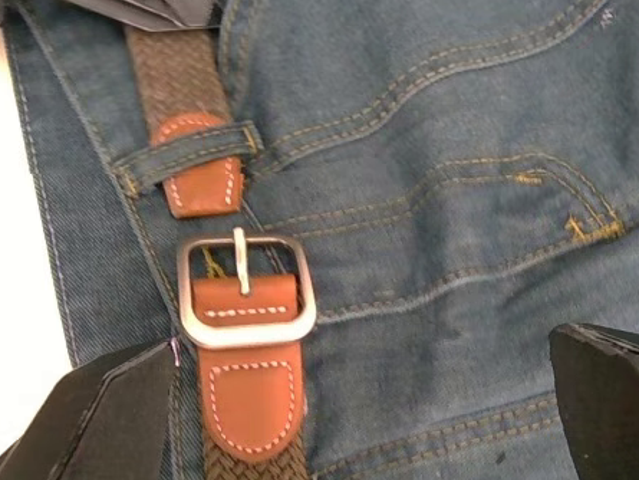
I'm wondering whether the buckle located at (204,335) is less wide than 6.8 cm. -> Yes.
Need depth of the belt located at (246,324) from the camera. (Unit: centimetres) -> 16.3
